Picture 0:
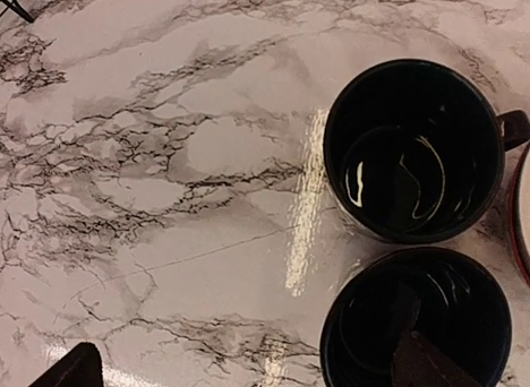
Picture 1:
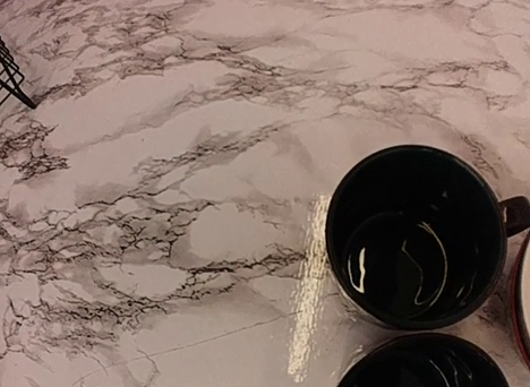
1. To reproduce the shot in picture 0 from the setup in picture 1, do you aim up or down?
Down
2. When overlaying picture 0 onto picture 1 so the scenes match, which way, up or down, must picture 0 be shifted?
Down
